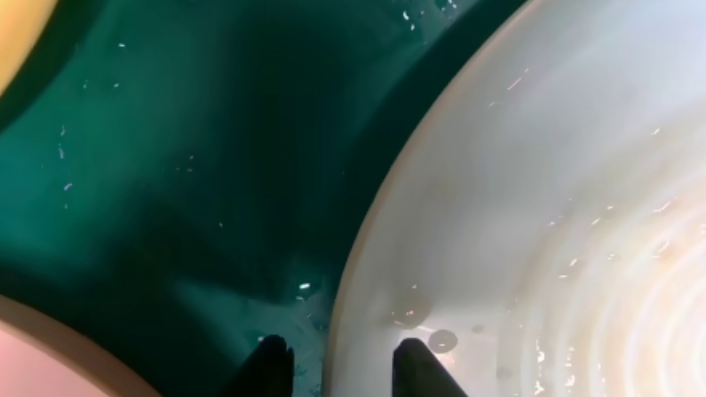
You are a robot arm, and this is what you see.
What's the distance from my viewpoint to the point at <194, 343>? 11.1 cm
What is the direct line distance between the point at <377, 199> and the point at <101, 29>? 5.9 cm
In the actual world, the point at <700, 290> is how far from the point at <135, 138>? 11.3 cm
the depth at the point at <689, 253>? 10.0 cm
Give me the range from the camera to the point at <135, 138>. 9.8 cm
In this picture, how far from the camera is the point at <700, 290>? 10.3 cm
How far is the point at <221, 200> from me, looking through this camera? 10.1 cm
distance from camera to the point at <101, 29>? 9.2 cm
